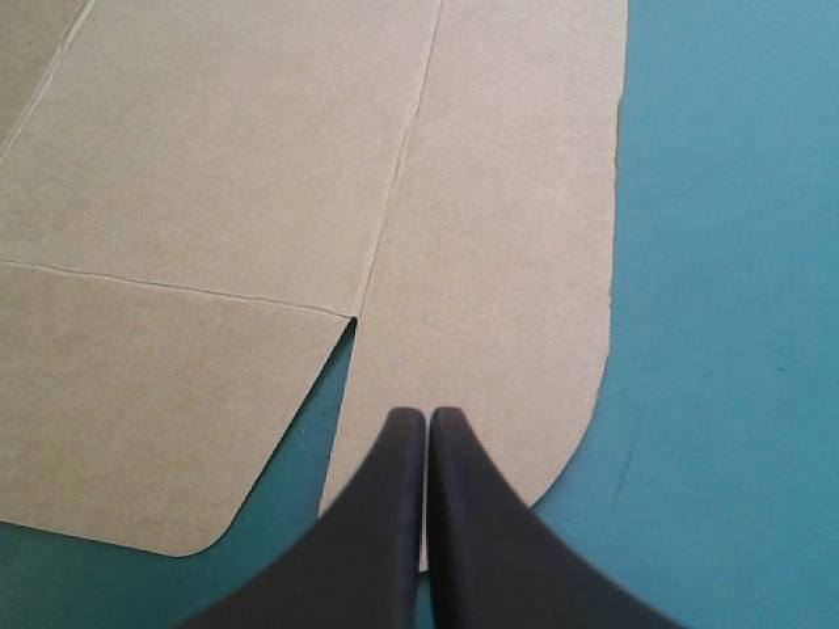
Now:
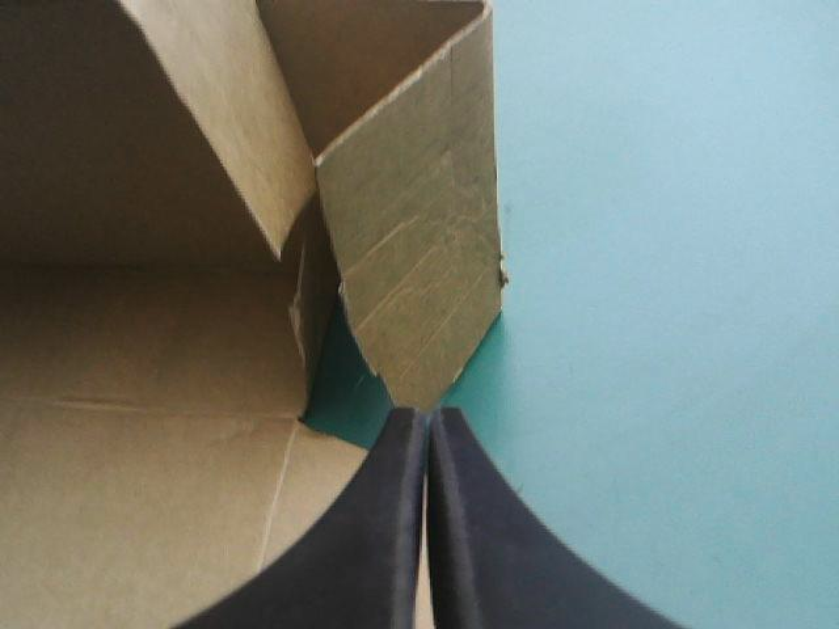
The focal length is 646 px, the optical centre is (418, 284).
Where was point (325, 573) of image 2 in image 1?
on the gripper
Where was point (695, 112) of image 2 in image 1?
out of view
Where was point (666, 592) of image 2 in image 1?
[721, 407]
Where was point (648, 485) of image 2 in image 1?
[716, 294]
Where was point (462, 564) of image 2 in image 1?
on the gripper
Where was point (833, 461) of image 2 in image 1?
out of view
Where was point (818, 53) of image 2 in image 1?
out of view
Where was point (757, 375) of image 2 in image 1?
out of view
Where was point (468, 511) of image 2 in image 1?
on the gripper
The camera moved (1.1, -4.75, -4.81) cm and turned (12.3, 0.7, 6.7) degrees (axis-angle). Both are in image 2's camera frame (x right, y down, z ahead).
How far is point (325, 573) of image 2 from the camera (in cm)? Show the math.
In image 1: it moves with the camera, so can't triangulate
Depth: about 6.8 cm
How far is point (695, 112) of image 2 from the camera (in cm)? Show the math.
In image 1: out of view, so can't triangulate
Depth: about 44.5 cm
